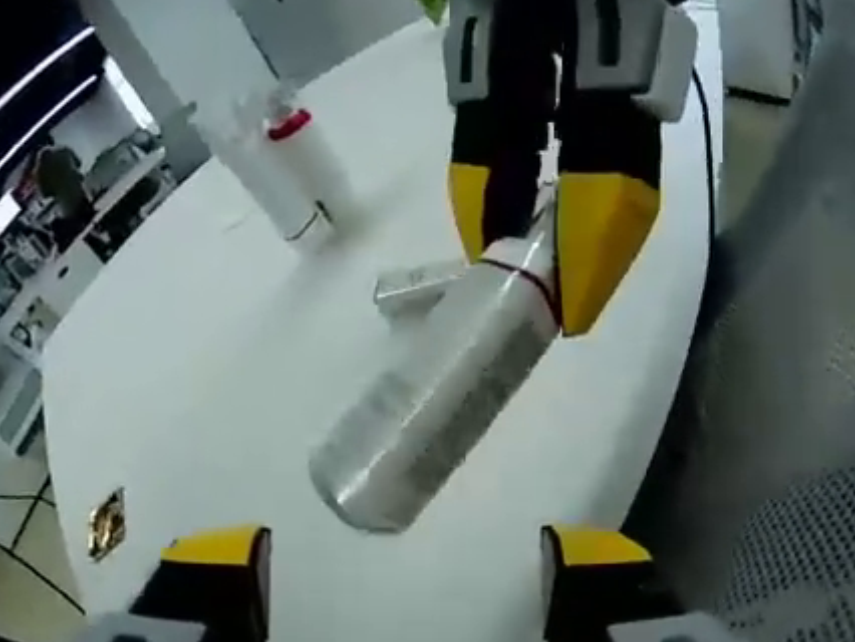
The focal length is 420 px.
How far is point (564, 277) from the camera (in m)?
0.109
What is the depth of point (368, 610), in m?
0.188
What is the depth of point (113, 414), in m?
0.411
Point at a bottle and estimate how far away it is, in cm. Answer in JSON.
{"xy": [390, 454], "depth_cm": 10.3}
